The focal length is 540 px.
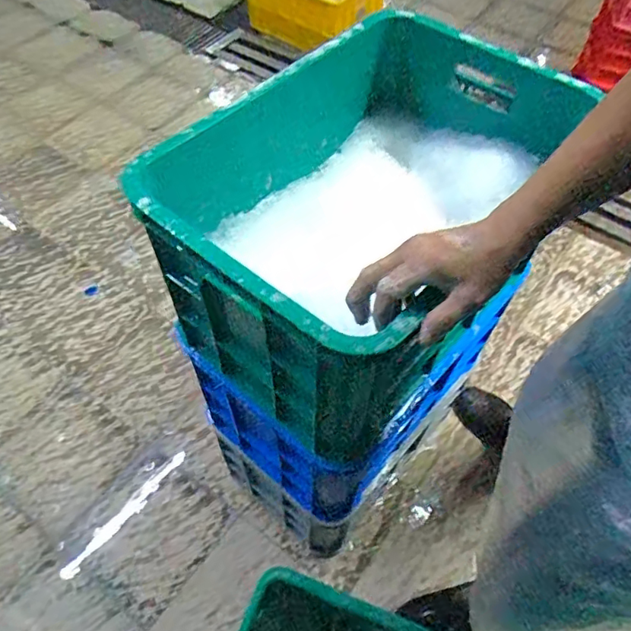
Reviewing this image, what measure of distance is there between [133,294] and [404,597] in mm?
1116

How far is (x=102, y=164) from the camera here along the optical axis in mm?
2034

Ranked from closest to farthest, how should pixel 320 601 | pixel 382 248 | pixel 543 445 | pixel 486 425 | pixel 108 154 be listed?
pixel 320 601 < pixel 543 445 < pixel 382 248 < pixel 486 425 < pixel 108 154

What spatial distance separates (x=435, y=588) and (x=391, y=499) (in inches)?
8.20

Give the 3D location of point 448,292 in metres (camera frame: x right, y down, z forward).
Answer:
(0.116, -0.020, 0.472)

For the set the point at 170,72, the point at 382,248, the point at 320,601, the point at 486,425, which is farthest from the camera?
the point at 170,72

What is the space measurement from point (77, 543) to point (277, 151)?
0.978m

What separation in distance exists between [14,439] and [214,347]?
92.1 cm

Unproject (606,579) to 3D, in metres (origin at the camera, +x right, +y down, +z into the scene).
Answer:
(0.301, 0.274, 0.558)

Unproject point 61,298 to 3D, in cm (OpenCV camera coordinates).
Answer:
(-76.7, -5.1, 161.1)

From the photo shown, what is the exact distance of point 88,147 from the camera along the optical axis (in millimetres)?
2078

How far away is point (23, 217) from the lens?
5.940 feet

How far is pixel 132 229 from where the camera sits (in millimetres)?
1814

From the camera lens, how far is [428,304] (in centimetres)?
47.7

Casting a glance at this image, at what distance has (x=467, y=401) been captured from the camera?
4.624ft

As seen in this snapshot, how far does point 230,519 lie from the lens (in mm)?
1238

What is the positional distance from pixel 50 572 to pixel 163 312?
73.3 cm

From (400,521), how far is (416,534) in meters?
0.045

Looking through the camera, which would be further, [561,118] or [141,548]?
[141,548]

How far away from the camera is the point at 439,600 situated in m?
1.081

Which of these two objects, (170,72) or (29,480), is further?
(170,72)

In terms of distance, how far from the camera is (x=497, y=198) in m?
0.830

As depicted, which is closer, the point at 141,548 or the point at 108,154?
the point at 141,548
